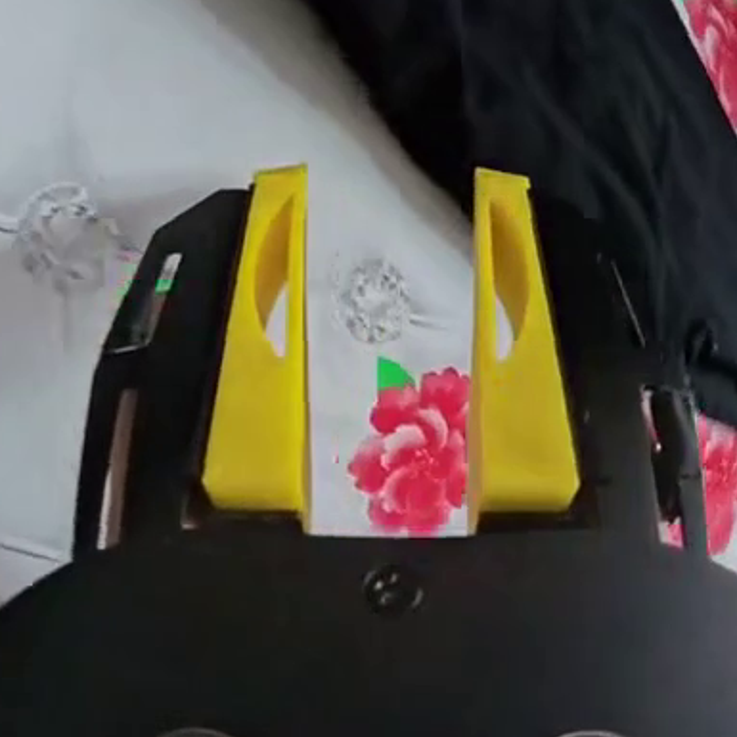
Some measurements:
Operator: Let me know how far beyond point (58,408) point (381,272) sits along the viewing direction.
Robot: Something like 5.5 centimetres.
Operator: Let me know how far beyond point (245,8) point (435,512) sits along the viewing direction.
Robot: Something like 11.3 centimetres.
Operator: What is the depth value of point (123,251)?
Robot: That's 18.1 centimetres.
